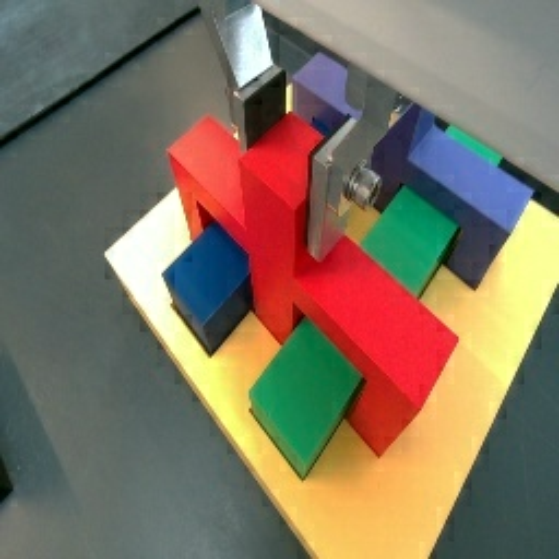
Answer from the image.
Query: Is pixel column 215, row 271 nearer to the point the photo was taken from than pixel column 81, row 247? Return JSON.
Result: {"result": true}
Query: How much is the distance from pixel column 295, row 42 to pixel column 81, row 247 (cm)? Return JSON.
Result: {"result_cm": 29.7}
Query: Depth to pixel column 527, row 418, please. (Unit: cm) Return JSON.
Result: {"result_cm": 23.0}
Query: What's nearer the camera in this picture, pixel column 40, row 516 or pixel column 99, row 136? Return JSON.
Result: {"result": "pixel column 40, row 516"}
Query: distance from pixel column 127, row 103 to pixel column 99, row 136 (cm)? Return JSON.
Result: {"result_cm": 4.5}
Query: Could you tell me how far apart pixel column 40, row 516 and pixel column 527, row 418 really are (cm)? Return JSON.
Result: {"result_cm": 32.6}
